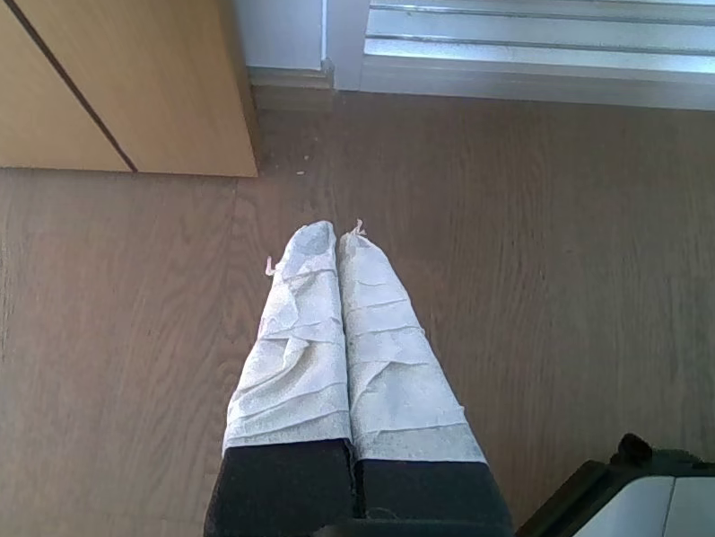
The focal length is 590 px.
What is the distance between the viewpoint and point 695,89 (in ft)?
2.564

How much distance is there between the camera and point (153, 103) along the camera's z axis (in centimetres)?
54.3

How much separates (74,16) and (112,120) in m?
0.172

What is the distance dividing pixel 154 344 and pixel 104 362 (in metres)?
0.064

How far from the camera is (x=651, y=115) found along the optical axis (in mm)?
812

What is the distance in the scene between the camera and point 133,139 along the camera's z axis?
0.618m

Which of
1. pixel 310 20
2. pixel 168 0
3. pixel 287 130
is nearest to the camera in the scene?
pixel 168 0

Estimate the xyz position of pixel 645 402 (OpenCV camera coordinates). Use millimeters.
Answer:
(327, 155, 725)

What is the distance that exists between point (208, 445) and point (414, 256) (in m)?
0.335

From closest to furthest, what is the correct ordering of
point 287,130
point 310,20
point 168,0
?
point 168,0 < point 310,20 < point 287,130

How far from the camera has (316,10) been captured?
0.602 m

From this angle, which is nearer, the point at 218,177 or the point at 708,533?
the point at 708,533

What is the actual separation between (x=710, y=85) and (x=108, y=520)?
34.80 inches

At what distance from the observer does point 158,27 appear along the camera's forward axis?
16.92 inches

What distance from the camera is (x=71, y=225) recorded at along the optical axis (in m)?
0.704

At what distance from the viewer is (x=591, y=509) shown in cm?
44.6

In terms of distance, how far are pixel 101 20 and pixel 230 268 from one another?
0.350 metres

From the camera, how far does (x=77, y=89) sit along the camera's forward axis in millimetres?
518

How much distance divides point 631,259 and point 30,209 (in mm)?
754

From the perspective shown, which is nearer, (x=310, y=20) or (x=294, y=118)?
(x=310, y=20)

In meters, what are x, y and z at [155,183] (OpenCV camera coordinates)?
(-0.261, -0.110, 0.727)

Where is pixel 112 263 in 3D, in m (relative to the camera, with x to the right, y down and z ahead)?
(-0.308, -0.006, 0.698)

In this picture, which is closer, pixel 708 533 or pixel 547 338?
pixel 708 533
